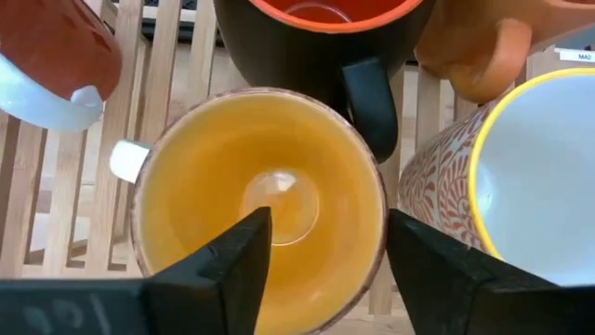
If the robot exchanged the positions of the brown-orange mug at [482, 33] and the handle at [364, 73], would the handle appear on the right or left of the brown-orange mug? right
Which vertical edge of the frame is the closest one to the brown-orange mug, right or left? right
